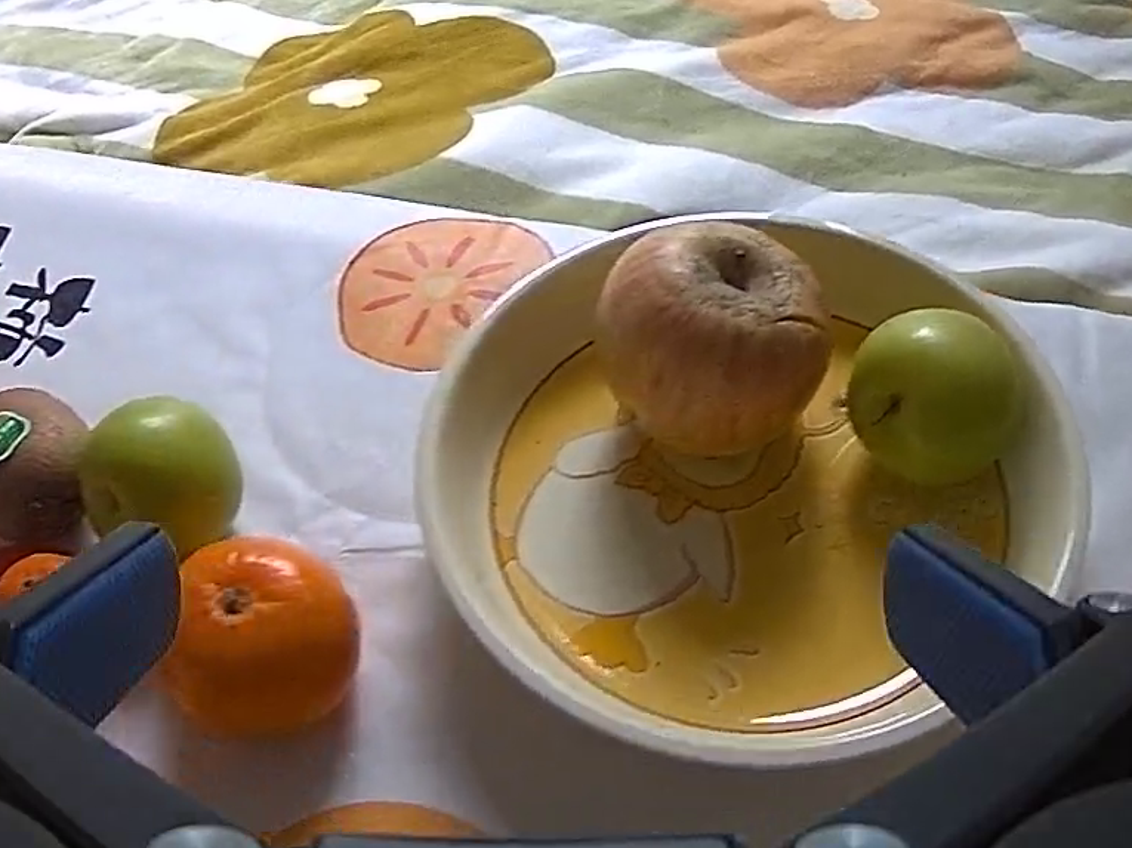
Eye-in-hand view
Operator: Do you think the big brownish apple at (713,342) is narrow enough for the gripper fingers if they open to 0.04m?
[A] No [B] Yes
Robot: A
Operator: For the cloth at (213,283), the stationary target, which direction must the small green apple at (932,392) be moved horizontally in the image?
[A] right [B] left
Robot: B
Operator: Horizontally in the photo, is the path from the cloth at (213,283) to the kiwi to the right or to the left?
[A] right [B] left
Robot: B
